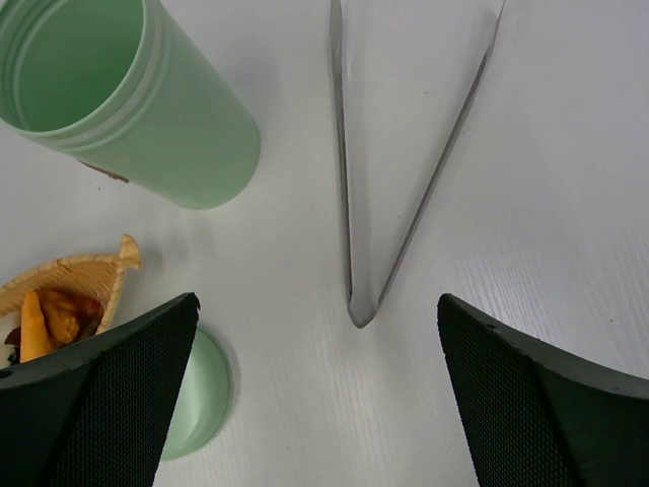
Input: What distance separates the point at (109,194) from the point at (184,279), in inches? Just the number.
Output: 4.5
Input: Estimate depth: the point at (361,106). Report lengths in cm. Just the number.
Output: 32.7
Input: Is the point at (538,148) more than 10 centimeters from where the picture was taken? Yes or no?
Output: yes
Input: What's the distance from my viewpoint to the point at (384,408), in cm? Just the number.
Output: 28.9
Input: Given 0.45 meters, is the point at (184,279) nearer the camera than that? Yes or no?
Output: yes
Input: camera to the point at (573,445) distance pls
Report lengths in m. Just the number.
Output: 0.070
